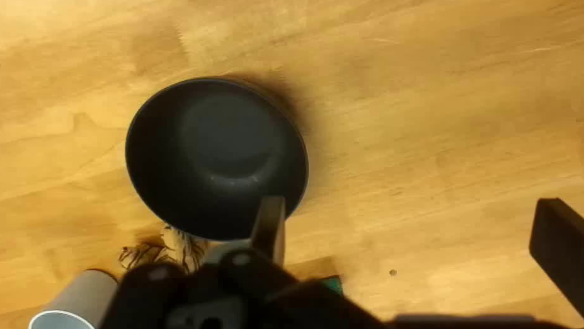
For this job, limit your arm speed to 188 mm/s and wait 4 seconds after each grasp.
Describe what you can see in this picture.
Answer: A dark round bowl sits on a light wooden table, with a pale cup, a striped furry object and a bit of something green partly in view near the gripper.
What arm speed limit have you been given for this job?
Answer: The arm speed limit is 188 mm/s.
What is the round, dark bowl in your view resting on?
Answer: Table
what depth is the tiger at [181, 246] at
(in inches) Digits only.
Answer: 19.5
